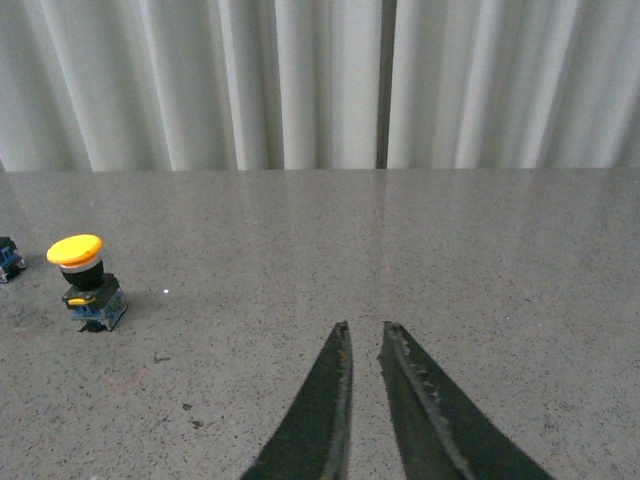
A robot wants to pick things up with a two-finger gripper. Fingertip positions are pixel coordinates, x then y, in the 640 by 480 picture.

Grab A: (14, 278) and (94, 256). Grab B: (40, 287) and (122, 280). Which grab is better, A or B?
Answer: B

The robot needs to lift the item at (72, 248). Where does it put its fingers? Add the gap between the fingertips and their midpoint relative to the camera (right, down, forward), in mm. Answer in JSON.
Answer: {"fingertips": [[44, 291], [124, 266]], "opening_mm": 60, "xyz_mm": [-191, 28, 322]}

